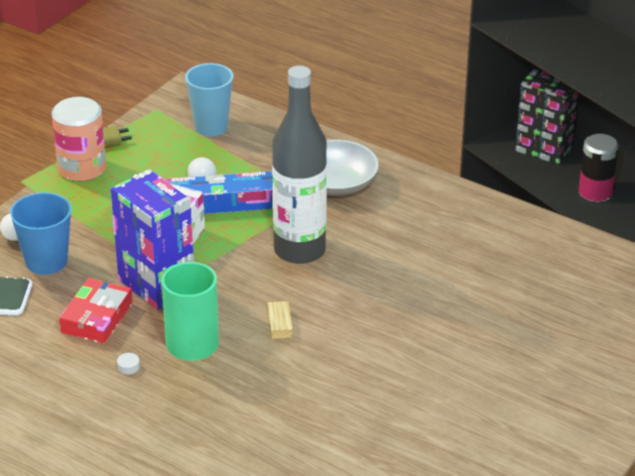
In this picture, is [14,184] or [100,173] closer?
[100,173]

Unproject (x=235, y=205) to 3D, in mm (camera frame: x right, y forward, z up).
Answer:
(-122, 2621, 48)

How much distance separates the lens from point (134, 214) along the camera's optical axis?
238.0 centimetres

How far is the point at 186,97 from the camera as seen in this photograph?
2.87 m

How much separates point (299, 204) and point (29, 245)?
0.38m

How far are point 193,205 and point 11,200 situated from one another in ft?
1.00

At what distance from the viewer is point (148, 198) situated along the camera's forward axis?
2381 millimetres

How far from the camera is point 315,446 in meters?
2.24

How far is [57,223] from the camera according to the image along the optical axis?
2453mm

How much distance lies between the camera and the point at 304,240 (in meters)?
2.51

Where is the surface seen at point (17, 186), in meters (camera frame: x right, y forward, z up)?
(-0.678, 3.984, 0.115)

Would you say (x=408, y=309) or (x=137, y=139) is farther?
(x=137, y=139)

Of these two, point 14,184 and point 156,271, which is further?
point 14,184

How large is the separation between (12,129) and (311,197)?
6.088ft

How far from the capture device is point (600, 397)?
2313 mm

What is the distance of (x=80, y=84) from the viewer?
4.32m

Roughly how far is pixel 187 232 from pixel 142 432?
30.3 centimetres

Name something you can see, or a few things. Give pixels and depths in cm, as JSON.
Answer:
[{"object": "ball", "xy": [201, 168], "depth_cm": 265.0}, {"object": "cup", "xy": [43, 231], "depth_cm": 244.7}]
